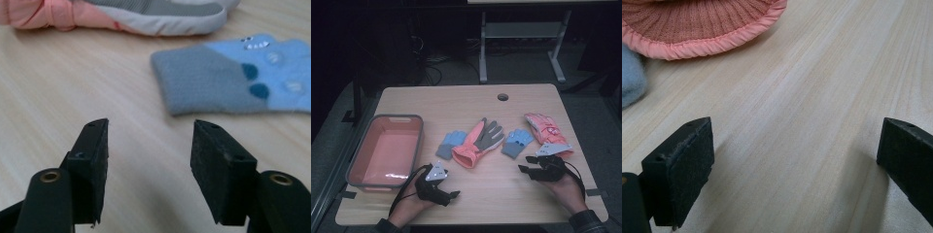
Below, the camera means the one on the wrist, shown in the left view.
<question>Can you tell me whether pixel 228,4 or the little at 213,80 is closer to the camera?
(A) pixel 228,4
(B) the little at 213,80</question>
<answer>B</answer>
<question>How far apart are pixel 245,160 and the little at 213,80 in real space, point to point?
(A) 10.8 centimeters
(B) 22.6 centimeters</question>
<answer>A</answer>
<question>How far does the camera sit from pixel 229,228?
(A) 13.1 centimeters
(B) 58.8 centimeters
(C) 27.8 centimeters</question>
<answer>A</answer>
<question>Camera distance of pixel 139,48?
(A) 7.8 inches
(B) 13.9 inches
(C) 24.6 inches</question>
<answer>A</answer>
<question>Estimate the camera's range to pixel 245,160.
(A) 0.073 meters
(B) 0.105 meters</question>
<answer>A</answer>
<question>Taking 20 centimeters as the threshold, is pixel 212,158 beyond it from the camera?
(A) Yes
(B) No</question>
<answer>B</answer>
